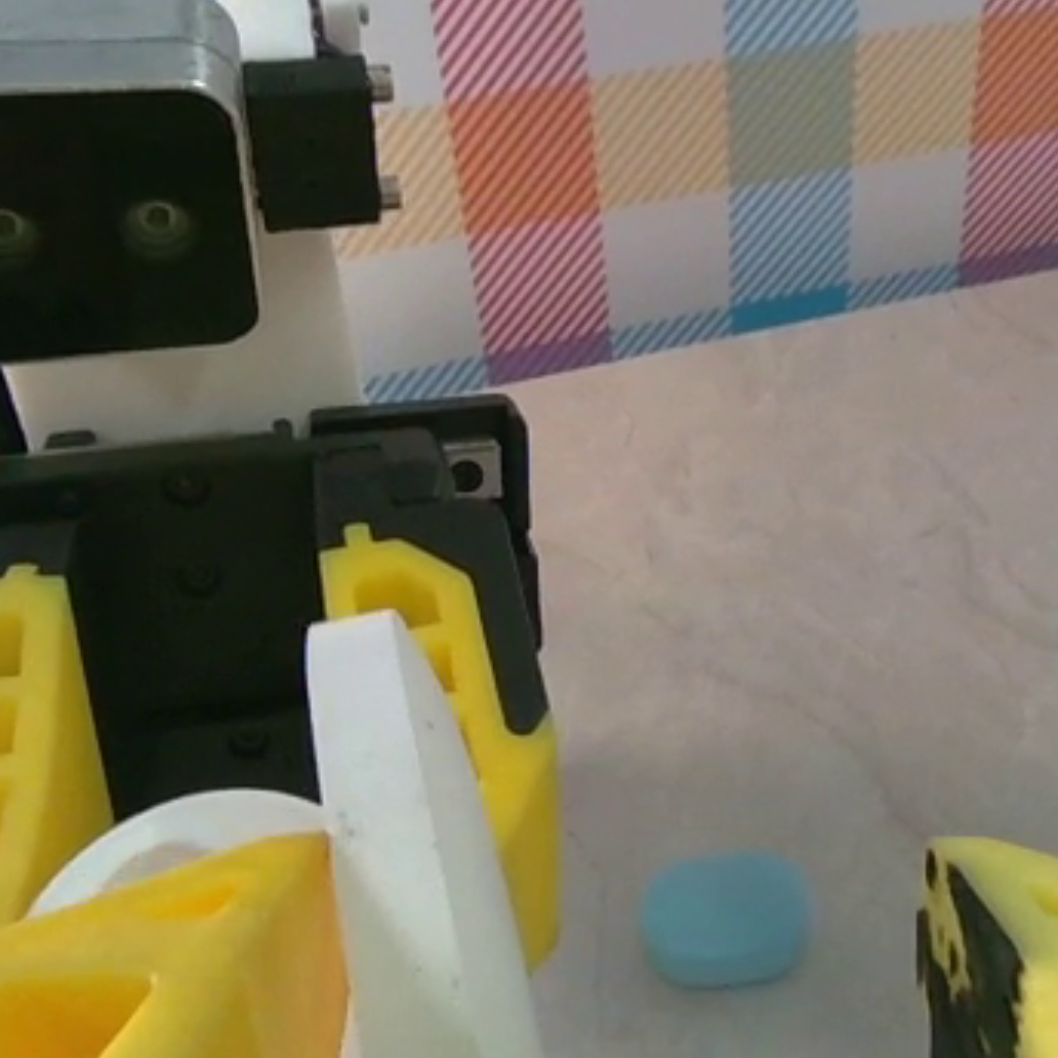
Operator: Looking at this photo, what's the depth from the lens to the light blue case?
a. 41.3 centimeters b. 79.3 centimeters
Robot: a.
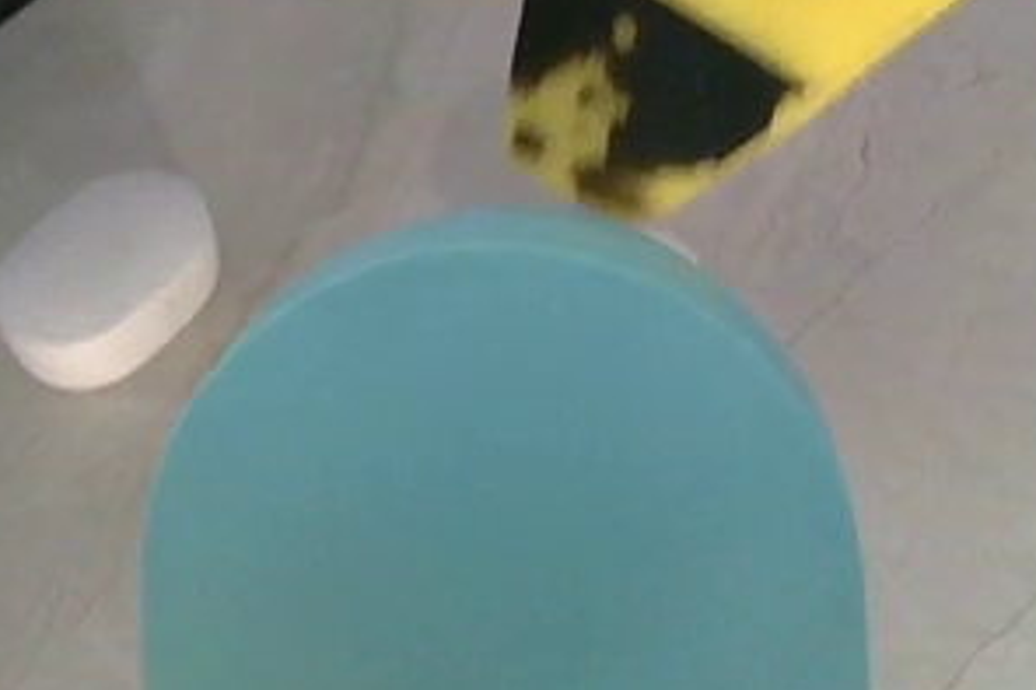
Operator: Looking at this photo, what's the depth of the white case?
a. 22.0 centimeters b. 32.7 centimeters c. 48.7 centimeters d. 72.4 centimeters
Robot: b.
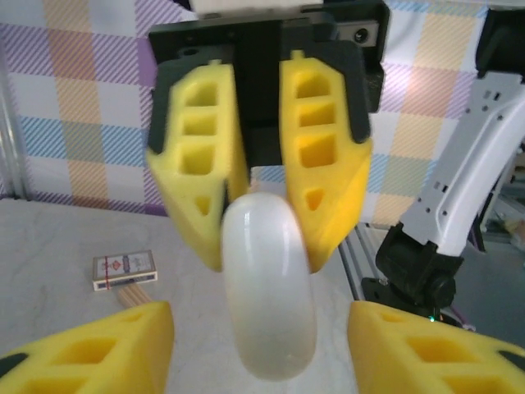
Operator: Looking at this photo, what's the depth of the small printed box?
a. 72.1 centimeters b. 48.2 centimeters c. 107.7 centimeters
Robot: b.
